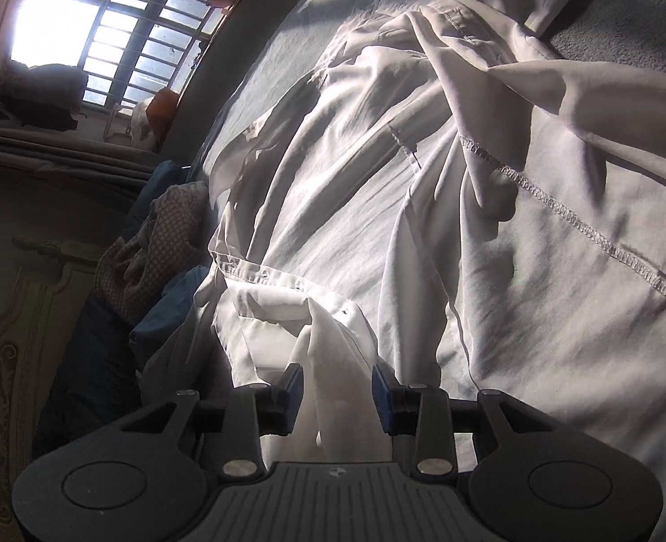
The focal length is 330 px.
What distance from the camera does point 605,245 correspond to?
11.4cm

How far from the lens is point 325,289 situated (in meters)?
0.271

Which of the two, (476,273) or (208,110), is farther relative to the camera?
(208,110)

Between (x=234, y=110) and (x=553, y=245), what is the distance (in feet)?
2.748

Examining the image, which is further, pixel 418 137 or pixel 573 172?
pixel 418 137

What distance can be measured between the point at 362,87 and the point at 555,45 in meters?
0.187

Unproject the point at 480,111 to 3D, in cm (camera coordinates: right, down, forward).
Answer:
(8.2, -9.2, 16.1)

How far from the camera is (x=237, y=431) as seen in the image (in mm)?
67

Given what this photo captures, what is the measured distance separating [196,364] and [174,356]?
1.80 inches

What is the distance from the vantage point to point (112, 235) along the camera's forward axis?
1.409 m

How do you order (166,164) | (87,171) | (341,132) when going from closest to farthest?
(341,132)
(166,164)
(87,171)

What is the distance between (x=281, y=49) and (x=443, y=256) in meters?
0.677

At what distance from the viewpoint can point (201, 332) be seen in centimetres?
46.6

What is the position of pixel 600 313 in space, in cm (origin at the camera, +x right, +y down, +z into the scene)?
(11.8, 1.7, 11.2)

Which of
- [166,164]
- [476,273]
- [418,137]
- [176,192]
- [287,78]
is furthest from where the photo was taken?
[166,164]

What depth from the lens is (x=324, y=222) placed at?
29.5cm

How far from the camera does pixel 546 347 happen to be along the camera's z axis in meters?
0.129

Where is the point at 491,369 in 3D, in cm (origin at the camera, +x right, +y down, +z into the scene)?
(7.8, 4.7, 14.6)

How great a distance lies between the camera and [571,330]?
12.2 cm

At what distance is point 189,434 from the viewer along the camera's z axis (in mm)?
68

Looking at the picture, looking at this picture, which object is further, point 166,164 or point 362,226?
point 166,164

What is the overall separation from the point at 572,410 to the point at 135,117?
2.280 meters

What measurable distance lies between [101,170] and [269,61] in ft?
3.980
